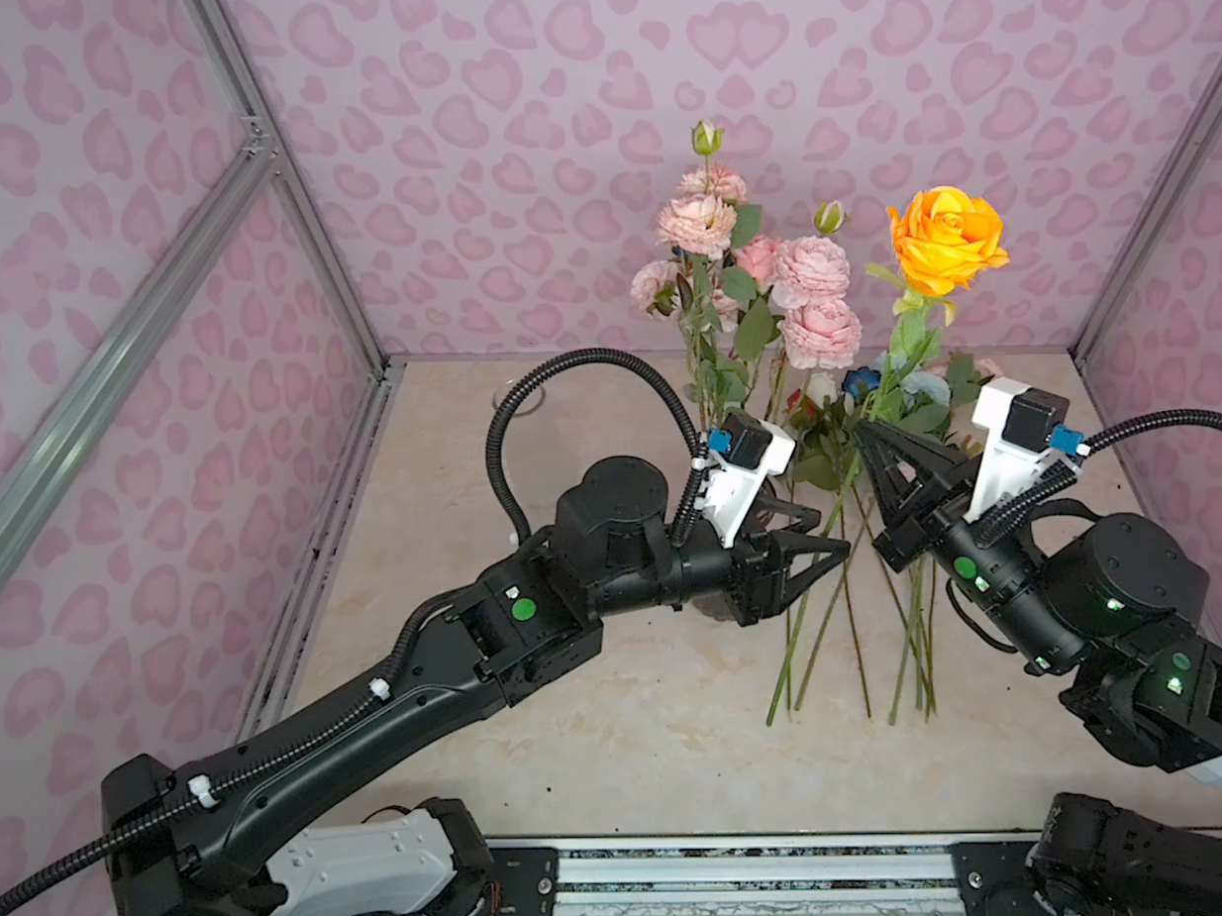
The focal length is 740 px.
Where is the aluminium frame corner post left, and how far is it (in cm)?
(226, 47), 85.2 cm
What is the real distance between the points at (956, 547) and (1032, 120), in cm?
71.9
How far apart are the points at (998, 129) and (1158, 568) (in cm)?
74.8
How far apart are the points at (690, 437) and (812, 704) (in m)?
0.49
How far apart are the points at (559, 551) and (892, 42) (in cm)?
75.5
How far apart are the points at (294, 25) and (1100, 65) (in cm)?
97.3
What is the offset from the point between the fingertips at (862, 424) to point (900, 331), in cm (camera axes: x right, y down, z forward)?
1.3, -6.4, -5.7
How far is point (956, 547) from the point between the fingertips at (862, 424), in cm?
11.4
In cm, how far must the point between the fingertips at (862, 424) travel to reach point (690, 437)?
13.5
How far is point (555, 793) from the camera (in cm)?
81.0
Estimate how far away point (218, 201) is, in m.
0.85
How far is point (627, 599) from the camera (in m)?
0.53
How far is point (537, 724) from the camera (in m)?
0.86
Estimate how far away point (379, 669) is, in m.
0.45
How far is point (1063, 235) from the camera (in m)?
1.10
